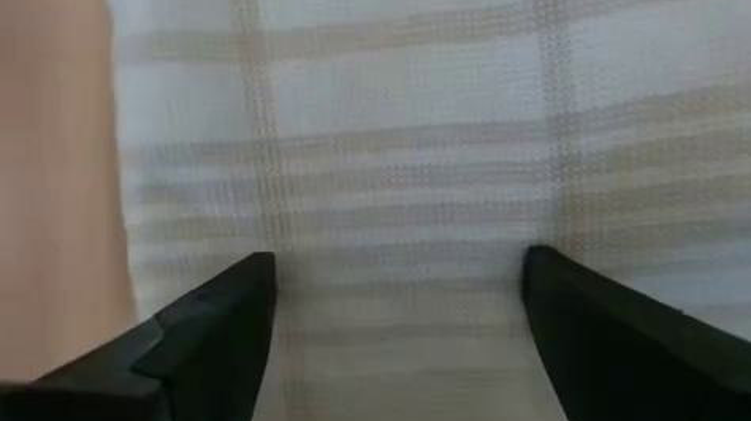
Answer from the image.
<question>sideways and vertical correction to aim the gripper at the cloth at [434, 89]?
A. right 0.2 inches, then down 1.5 inches
B. right 0.2 inches, then up 1.5 inches</question>
<answer>B.</answer>
<question>Along the direction of approach, how far does the cloth lie ahead of the tips?
A. 0.9 inches
B. 0.5 inches</question>
<answer>B.</answer>
